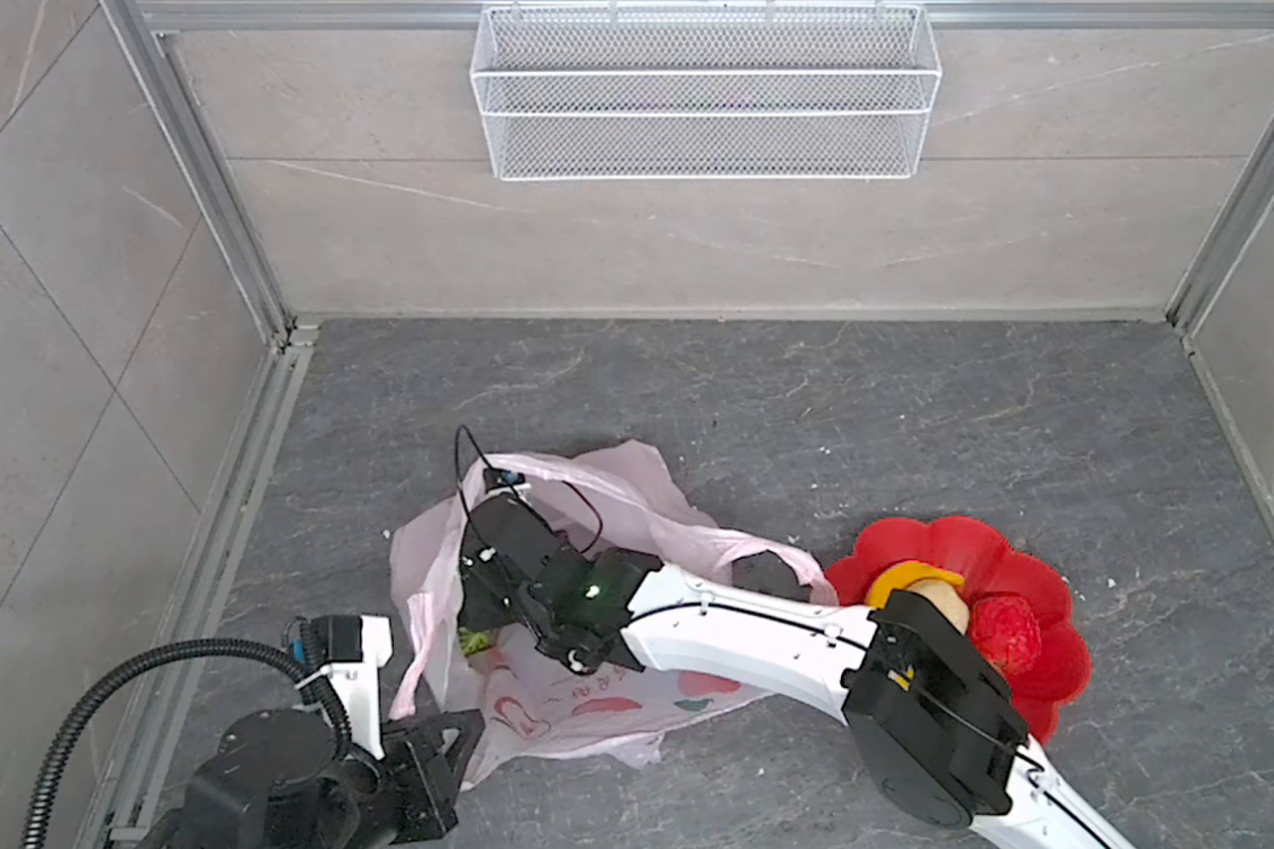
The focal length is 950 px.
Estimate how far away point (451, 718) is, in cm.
64.9
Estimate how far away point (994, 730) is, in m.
0.601
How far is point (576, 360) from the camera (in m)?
1.191
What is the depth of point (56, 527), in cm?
84.3
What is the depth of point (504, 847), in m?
0.830
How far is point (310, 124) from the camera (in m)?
1.052
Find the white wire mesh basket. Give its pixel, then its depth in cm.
(833, 100), 90.6 cm
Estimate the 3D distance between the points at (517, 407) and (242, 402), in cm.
37.3
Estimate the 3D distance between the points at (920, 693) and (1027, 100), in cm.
69.6
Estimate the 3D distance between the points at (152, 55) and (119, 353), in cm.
29.9
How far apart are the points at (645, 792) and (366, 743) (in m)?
0.353
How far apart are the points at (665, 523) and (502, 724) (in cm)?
20.0
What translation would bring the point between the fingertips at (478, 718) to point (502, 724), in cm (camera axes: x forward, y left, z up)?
6.6, -0.5, -2.6
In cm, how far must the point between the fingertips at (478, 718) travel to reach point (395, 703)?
7.2
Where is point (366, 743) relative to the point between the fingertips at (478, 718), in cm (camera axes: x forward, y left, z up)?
-10.0, 4.5, 1.8
